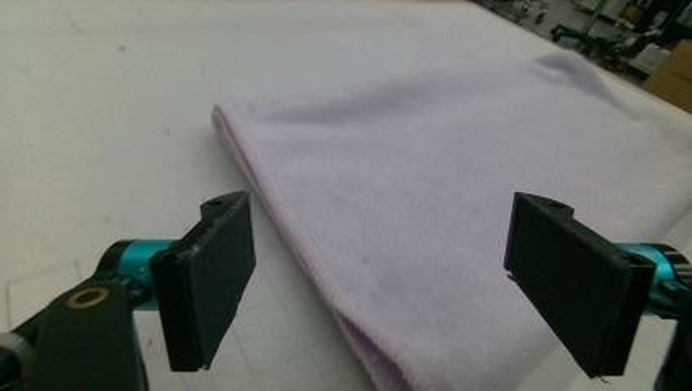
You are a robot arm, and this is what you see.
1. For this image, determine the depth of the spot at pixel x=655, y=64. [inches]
105.2
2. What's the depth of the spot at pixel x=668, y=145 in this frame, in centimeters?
33.6
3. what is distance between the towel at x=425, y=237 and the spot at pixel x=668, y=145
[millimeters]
317
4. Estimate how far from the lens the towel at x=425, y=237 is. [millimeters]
181
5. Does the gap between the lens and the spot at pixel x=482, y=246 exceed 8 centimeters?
yes
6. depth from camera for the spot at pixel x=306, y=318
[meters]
0.136
